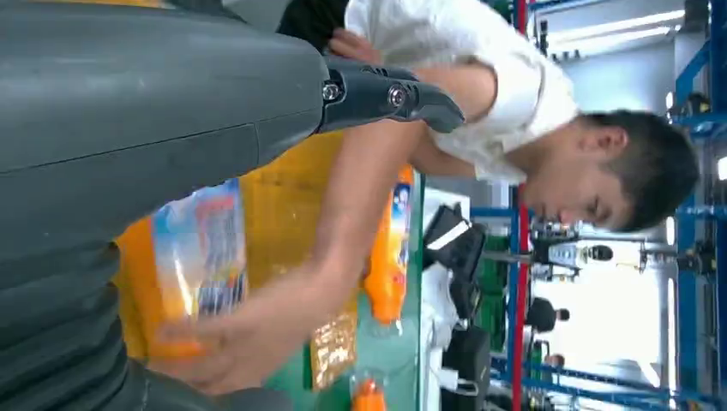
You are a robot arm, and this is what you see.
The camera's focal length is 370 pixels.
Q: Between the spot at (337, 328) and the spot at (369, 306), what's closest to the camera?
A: Looks like the spot at (337, 328).
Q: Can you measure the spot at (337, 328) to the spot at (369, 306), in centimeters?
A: About 11.3 cm, straight-line.
